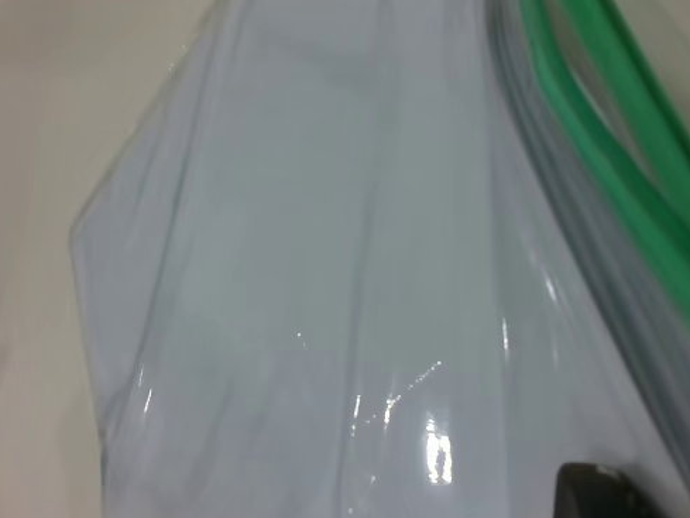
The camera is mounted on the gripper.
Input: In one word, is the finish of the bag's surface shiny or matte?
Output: Shiny
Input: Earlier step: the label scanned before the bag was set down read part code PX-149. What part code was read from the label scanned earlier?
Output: PX-149
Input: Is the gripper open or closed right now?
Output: Can't tell from this view
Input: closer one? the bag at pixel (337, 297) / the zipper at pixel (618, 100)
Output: the zipper
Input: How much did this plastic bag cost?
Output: The photo doesn't show what the bag cost.
